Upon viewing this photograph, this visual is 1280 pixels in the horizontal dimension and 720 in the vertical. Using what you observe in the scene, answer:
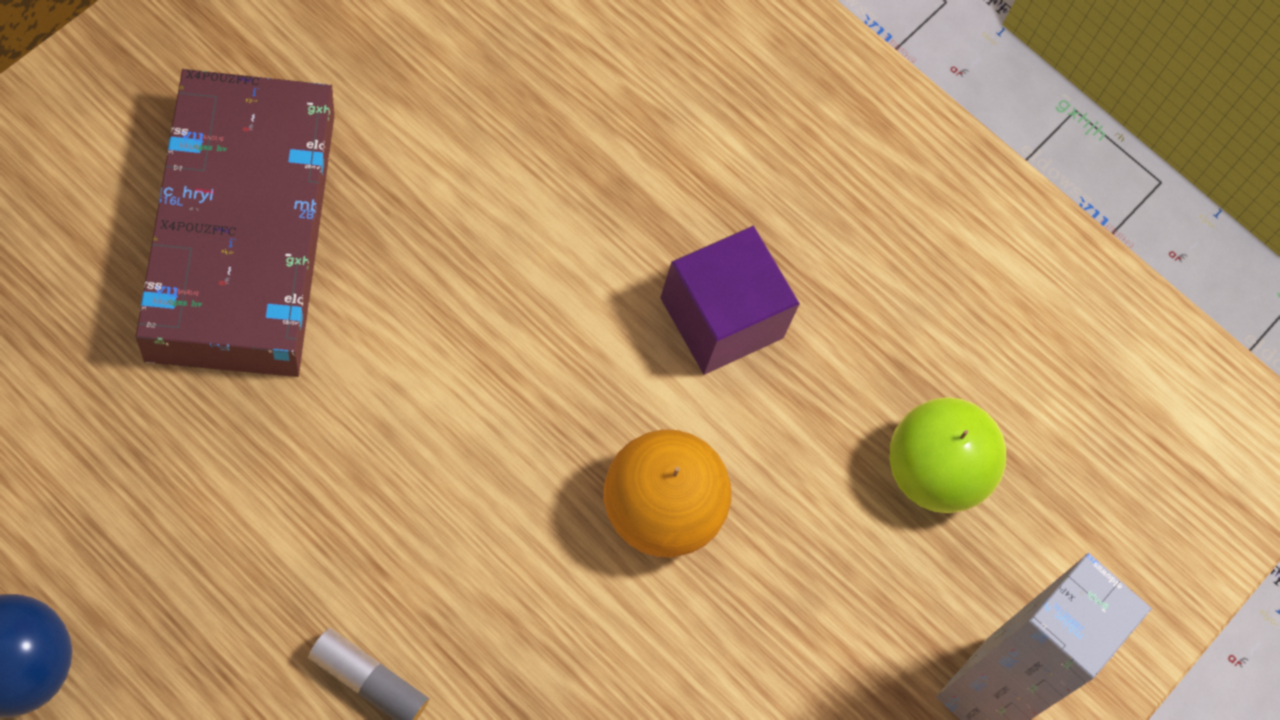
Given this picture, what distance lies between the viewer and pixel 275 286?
3.695ft

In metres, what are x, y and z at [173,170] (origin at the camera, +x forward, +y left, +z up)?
(1.147, 0.281, 0.114)

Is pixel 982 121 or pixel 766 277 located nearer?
pixel 766 277

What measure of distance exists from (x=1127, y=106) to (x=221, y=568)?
1519mm

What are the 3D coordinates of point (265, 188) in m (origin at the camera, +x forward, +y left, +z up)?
(1.149, 0.226, 0.103)

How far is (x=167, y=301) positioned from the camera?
1115 millimetres

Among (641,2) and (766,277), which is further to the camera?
(641,2)

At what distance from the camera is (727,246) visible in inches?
45.31

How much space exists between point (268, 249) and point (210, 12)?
0.198 meters

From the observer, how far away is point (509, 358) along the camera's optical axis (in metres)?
1.170

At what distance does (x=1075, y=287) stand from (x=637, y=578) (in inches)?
13.76

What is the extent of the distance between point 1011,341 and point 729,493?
0.233 m

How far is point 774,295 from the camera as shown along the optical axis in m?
1.142

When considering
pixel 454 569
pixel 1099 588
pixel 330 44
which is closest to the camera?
pixel 1099 588

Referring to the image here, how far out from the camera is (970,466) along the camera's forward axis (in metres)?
1.112

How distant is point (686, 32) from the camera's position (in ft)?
4.170

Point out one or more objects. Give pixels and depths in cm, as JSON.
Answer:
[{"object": "box", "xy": [237, 224], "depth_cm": 113.8}]

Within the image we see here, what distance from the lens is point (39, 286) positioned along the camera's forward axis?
3.785ft
